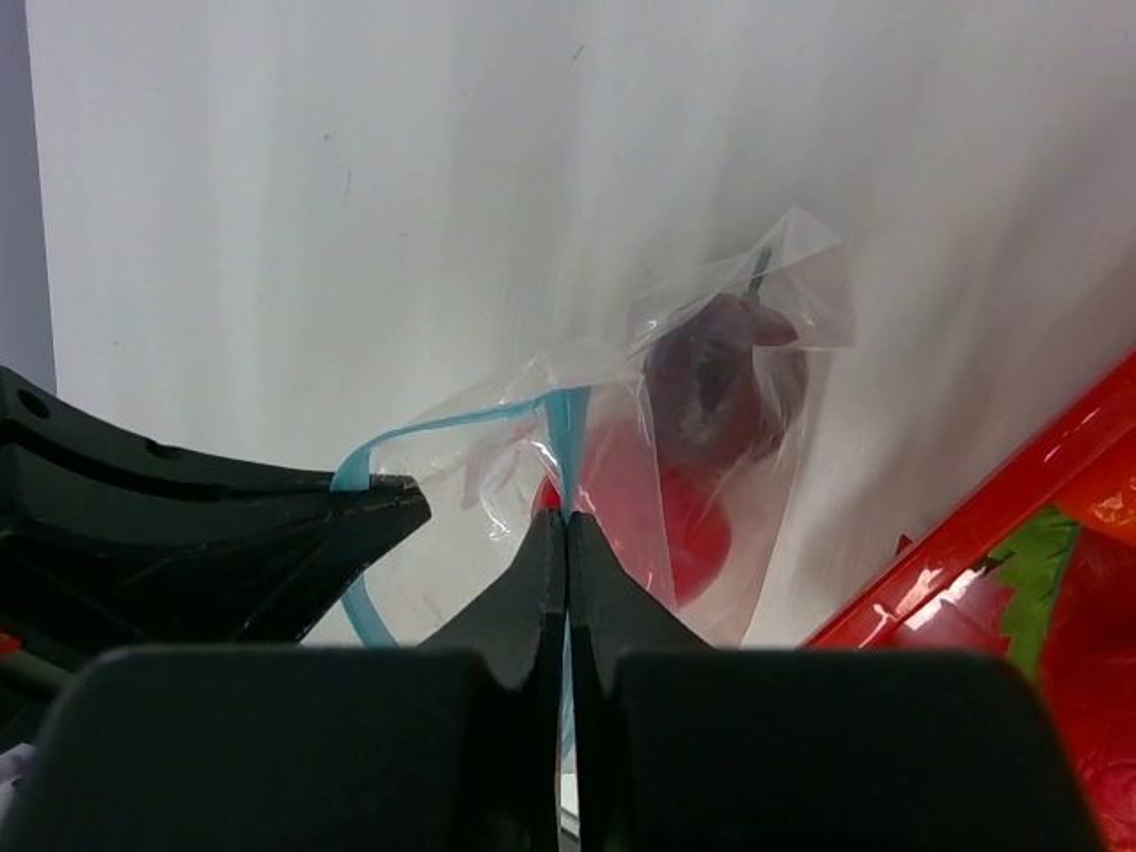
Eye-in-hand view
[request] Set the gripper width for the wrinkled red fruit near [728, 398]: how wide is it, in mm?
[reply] Roughly 67 mm.
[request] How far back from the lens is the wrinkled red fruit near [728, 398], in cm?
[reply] That's 29.7 cm.
